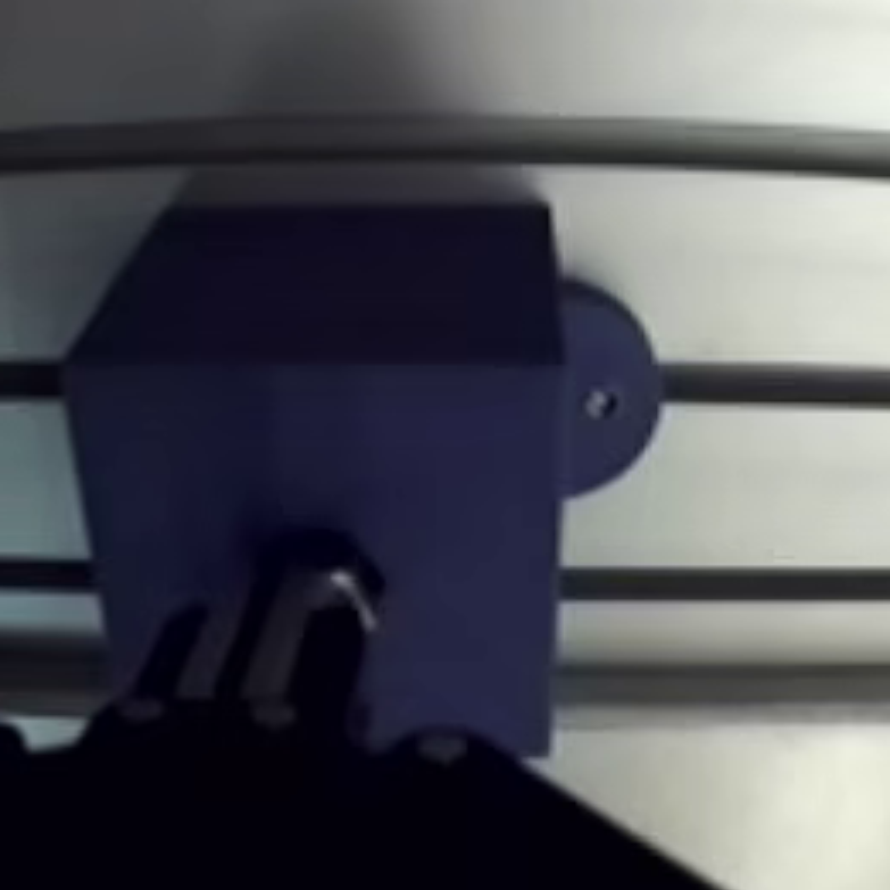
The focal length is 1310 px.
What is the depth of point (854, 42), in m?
0.225
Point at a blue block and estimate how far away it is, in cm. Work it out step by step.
Position in the image: (312, 373)
Edges: (83, 480), (560, 480)
Span in the image = 560 - 83 = 477 px
True span ≈ 7.2 cm
Depth = focal length × true span / span in the image = 1310 × 7.2 / 477 = 19.8 cm
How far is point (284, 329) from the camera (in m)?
0.195
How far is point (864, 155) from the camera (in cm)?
24.2
